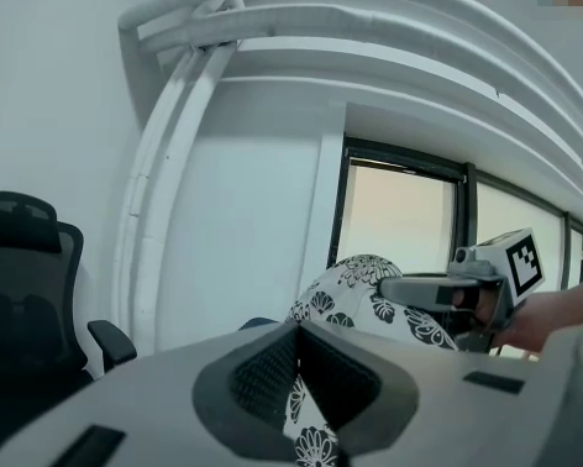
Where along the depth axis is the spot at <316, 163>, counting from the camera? Approximately 782 millimetres.
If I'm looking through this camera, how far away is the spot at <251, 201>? Depth: 804 millimetres.
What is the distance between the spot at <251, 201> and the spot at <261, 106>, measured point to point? About 511 millimetres apart.
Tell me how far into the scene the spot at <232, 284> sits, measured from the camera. About 788 millimetres.
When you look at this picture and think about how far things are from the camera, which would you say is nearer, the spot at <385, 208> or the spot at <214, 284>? The nearer one is the spot at <214, 284>.
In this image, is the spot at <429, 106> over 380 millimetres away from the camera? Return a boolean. true
